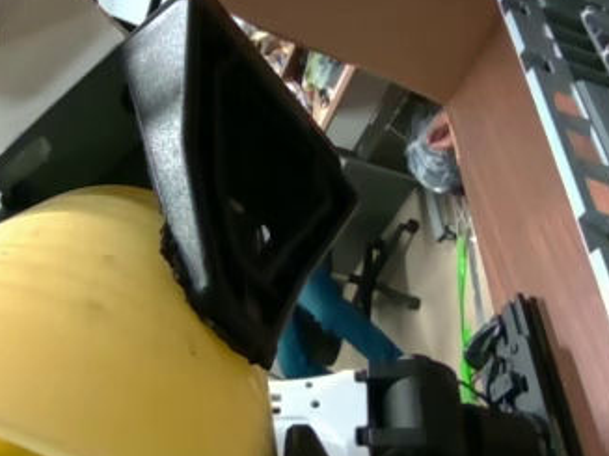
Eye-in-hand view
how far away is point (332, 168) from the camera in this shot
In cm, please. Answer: Around 14.4 centimetres.
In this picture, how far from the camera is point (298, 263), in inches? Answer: 4.9 inches or so.
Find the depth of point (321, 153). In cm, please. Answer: 14.3 centimetres or so.
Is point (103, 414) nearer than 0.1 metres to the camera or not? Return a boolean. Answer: true
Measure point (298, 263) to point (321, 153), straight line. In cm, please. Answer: approx 3.1 centimetres
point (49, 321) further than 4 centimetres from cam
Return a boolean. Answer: true
